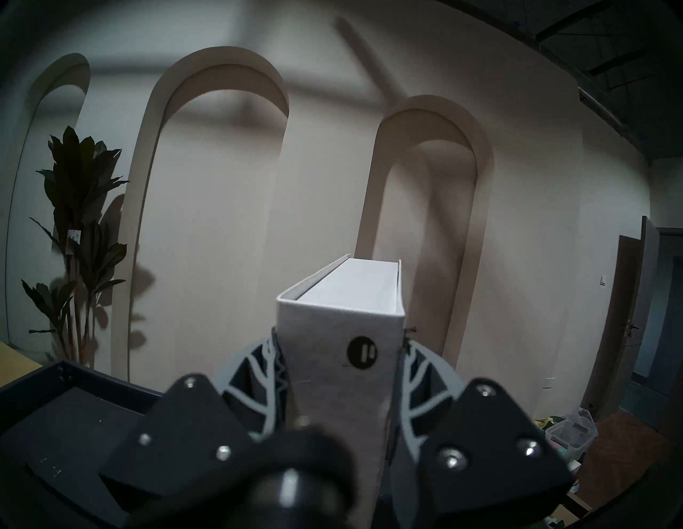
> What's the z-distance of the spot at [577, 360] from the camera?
201.9 centimeters
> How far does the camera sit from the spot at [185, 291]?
151.1 centimeters
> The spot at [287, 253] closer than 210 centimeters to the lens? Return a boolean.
true
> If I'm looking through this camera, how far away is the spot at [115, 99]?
117.1 centimeters
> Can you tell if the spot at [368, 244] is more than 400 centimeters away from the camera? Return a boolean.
false
